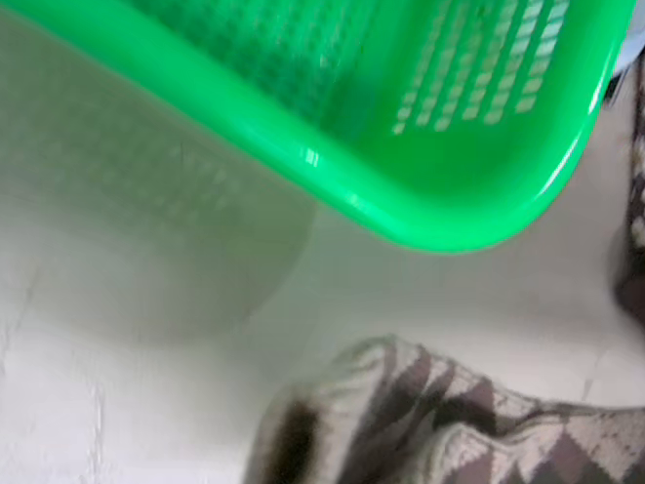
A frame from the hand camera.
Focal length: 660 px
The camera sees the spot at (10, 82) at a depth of 24 centimeters.
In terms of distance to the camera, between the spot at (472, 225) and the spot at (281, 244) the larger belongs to the spot at (281, 244).
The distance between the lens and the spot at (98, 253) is 25 centimeters.
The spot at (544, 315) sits 37 centimeters from the camera.
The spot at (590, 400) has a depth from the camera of 38 centimeters.
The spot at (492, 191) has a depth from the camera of 23 centimeters.
